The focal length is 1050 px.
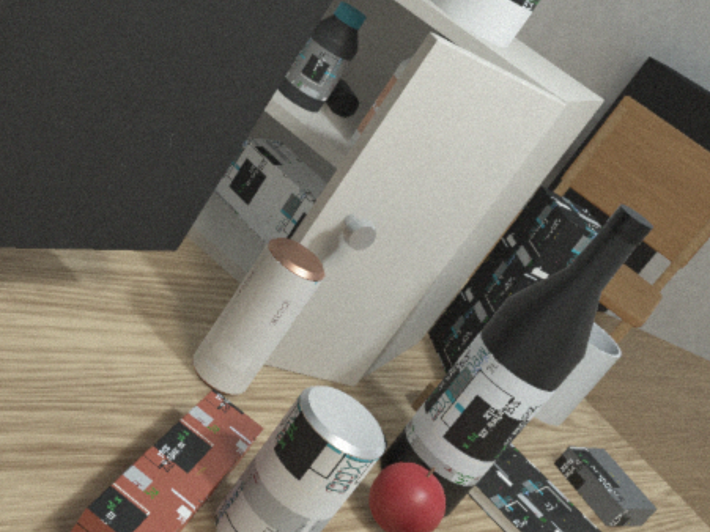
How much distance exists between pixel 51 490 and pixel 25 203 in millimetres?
186

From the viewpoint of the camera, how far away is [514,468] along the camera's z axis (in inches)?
41.15

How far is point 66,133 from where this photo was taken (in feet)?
2.146

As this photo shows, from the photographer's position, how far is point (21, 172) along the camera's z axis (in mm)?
650

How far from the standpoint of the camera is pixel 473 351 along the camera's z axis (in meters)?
0.876

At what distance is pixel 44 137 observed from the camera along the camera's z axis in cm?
64.3

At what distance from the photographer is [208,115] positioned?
0.741 meters

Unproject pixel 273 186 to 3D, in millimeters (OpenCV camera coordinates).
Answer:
(-88, -86, 1129)

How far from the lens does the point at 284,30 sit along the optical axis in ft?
2.410

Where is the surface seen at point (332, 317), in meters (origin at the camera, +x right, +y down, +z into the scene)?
(-0.020, 0.046, 0.942)

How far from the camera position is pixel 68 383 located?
758mm

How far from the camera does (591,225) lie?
3.707 feet

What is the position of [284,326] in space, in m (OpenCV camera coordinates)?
(-0.057, 0.049, 0.846)
